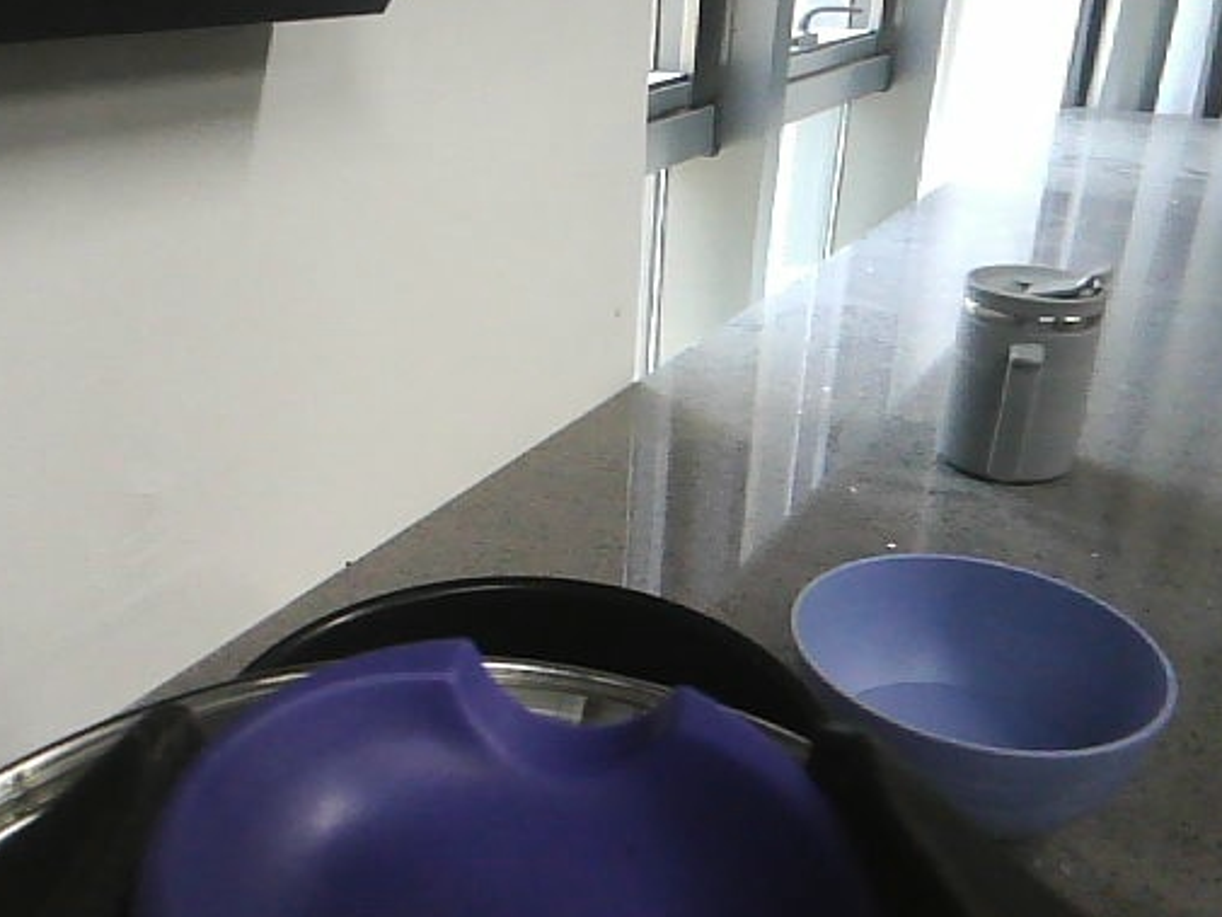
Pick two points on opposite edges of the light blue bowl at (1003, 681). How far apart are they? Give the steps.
Real span ≈ 14.5 cm
Edges: (845, 565), (1128, 777)
Span in pixels = √((1128 − 845)² + (777 − 565)²) = 354 px
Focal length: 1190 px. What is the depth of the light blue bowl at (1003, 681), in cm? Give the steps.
Depth = focal length × real span ÷ span in pixels = 1190 × 14.5 ÷ 354 = 48.7 cm
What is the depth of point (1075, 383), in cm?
73.6
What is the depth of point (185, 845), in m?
0.086
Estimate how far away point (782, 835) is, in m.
0.091
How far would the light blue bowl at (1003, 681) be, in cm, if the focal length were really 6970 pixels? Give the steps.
Depth = focal length × real span ÷ span in pixels = 6970 × 14.5 ÷ 354 = 285.5 cm
